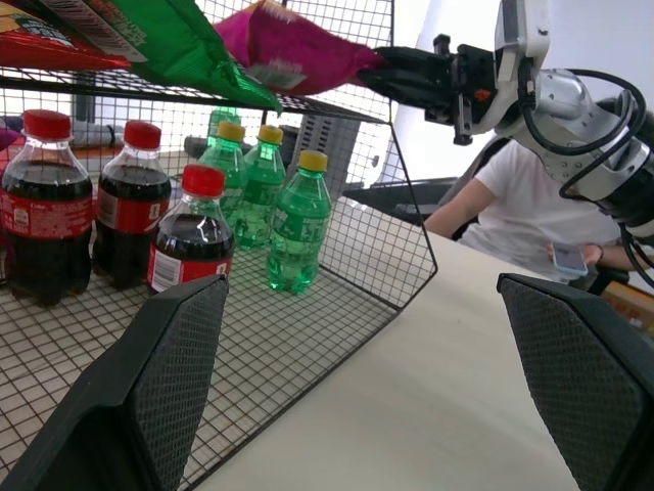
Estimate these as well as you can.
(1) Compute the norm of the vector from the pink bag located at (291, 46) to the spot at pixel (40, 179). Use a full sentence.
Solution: The segment joining the pink bag located at (291, 46) and the spot at pixel (40, 179) has a length of 20.7 centimetres.
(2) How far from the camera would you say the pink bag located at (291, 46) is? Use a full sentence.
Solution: The z-distance from the camera to the pink bag located at (291, 46) is 29.3 centimetres.
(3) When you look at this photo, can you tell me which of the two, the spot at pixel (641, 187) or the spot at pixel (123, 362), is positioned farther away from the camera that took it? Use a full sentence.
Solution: Between the spot at pixel (641, 187) and the spot at pixel (123, 362), the one lying at greater depth is the spot at pixel (641, 187).
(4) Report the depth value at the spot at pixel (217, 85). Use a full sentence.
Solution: Looking through the camera, the spot at pixel (217, 85) is about 20.8 centimetres away.
